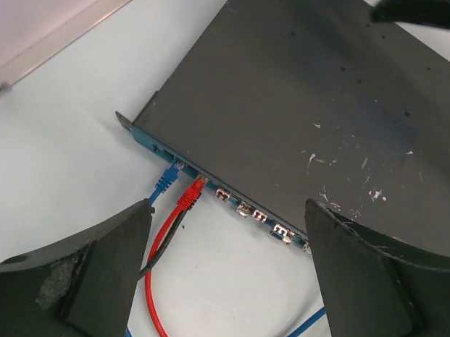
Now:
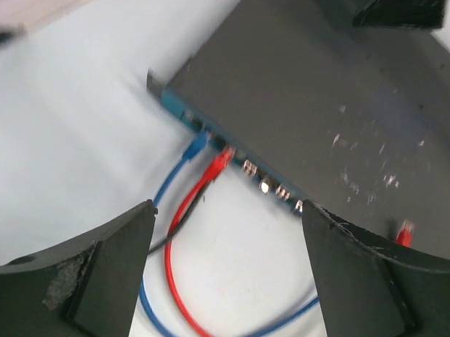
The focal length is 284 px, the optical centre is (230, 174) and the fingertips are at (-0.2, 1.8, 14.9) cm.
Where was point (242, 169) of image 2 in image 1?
[216, 196]
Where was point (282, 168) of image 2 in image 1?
[254, 193]
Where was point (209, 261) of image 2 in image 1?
[190, 289]
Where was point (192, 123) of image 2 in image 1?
[165, 154]
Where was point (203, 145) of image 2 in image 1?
[175, 176]
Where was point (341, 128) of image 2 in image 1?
[317, 146]
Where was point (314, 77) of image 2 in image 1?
[284, 97]
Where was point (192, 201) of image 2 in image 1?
[169, 230]
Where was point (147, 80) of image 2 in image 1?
[118, 118]
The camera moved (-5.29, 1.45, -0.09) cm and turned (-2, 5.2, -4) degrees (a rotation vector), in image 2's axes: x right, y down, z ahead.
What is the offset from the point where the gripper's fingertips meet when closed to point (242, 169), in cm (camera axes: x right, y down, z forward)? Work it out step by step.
In image 1: (216, 196)
Lens distortion: small
Corrected for the turn = (216, 196) rotated by (2, -5.2, 4) degrees = (189, 184)
Shift in x = 189 - 242 = -53 px
Pixels from centre = 189 - 230 = -41 px
Depth = (focal length × move right - pixels from centre × move ahead) / shift = (284 × (-5.29) - (-41) × (-0.09)) / (-53) = (-1502.36 - 3.69) / (-53) = -1506.05 / (-53) = 28.4 cm
Right of the camera = (x - centre x) × depth / focal length = (242 - 230) × 28.4 / 284 = 1.2 cm
Down from the camera = (y - centre y) × depth / focal length = (169 - 174) × 28.4 / 284 = -0.5 cm
Offset = (right, down, depth) - fingertips = (1.2, -0.5, 28.4) - (-0.2, 1.8, 14.9) = (1.4, -2.3, 13.5) cm
Would the fingertips close on that exact spot? no
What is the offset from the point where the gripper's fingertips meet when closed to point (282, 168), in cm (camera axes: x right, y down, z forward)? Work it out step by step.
In image 1: (254, 193)
Lens distortion: small
Corrected for the turn = (254, 193) rotated by (2, -5.2, 4) degrees = (227, 184)
Shift in x = 227 - 282 = -55 px
Pixels from centre = 227 - 230 = -3 px
Depth = (focal length × move right - pixels from centre × move ahead) / shift = (284 × (-5.29) - (-3) × (-0.09)) / (-55) = (-1502.36 - 0.27) / (-55) = -1502.63 / (-55) = 27.3 cm
Right of the camera = (x - centre x) × depth / focal length = (282 - 230) × 27.3 / 284 = 5.0 cm
Down from the camera = (y - centre y) × depth / focal length = (168 - 174) × 27.3 / 284 = -0.6 cm
Offset = (right, down, depth) - fingertips = (5.0, -0.6, 27.3) - (-0.2, 1.8, 14.9) = (5.2, -2.4, 12.4) cm
Would the fingertips close on that exact spot? no
